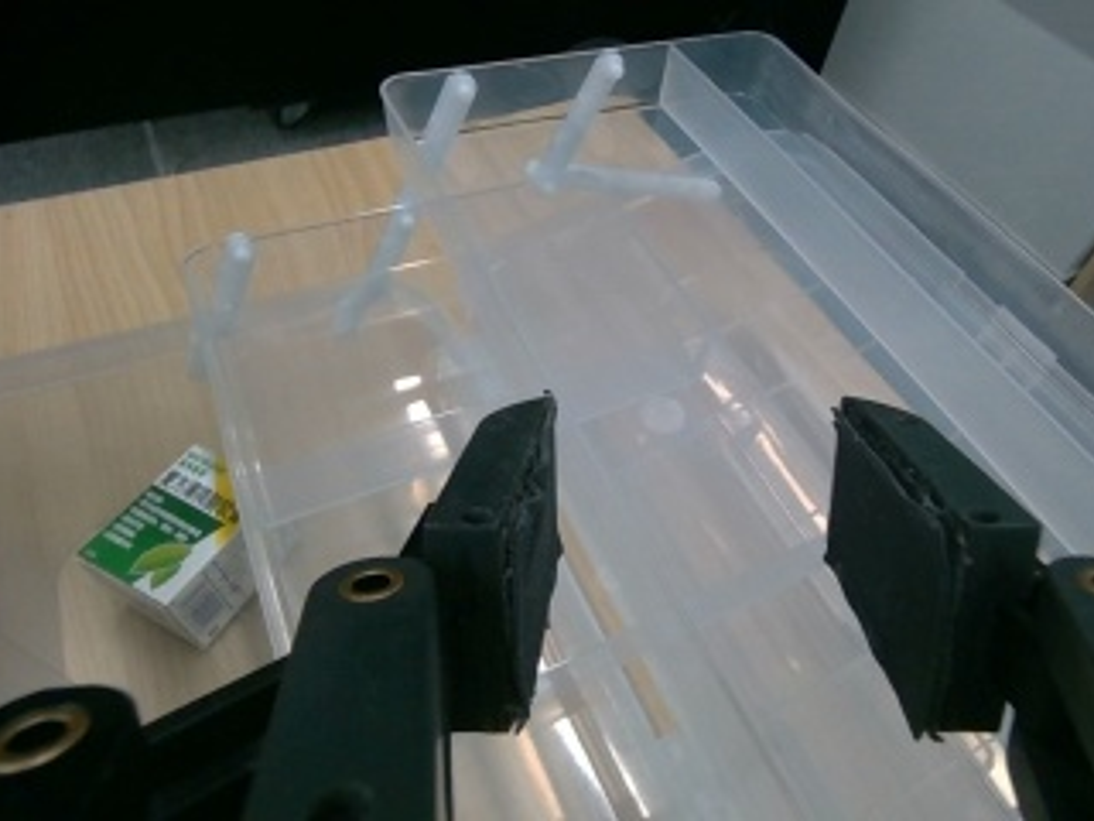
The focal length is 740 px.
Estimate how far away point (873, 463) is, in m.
0.091
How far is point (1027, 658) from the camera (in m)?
0.071
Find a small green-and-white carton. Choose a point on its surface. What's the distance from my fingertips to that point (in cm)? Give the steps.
Where the fingertips would meet: pixel (692, 467), depth ≈ 11.2 cm
Small green-and-white carton: pixel (176, 535), depth ≈ 28.6 cm
Forward = object depth - fingertip depth = 28.6 - 11.2 = 17.4 cm
Right of the fingertips ≈ -18.6 cm
Down from the fingertips ≈ 3.9 cm
Distance = √(forward² + right² + down²) = √(17.4² + (-18.6)² + 3.9²) = 25.8 cm
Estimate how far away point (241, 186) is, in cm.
49.1
